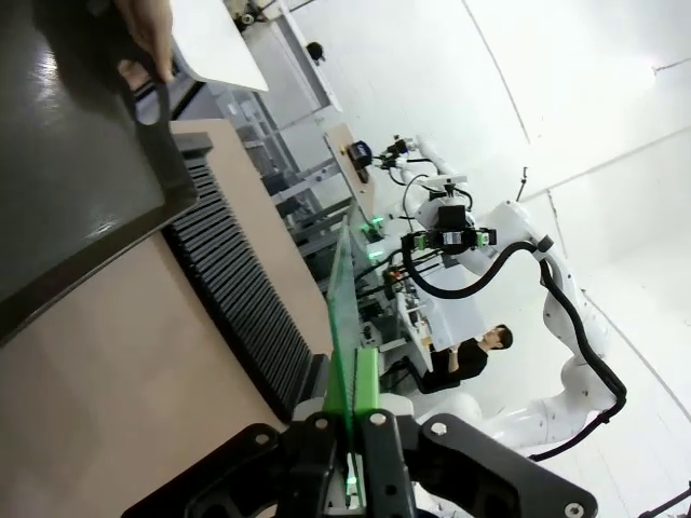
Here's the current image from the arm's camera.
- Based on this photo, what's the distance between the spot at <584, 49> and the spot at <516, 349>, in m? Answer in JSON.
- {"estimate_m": 3.45}
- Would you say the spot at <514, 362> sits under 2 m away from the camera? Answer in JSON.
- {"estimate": false}
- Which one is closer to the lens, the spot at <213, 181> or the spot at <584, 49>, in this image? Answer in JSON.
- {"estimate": "spot at <213, 181>"}
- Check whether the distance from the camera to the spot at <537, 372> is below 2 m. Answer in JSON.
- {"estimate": false}
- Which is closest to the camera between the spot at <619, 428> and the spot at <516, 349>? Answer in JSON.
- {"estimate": "spot at <619, 428>"}
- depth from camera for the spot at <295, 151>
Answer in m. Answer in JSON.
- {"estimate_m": 3.96}
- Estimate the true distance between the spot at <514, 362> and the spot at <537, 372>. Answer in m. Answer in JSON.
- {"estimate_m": 0.32}
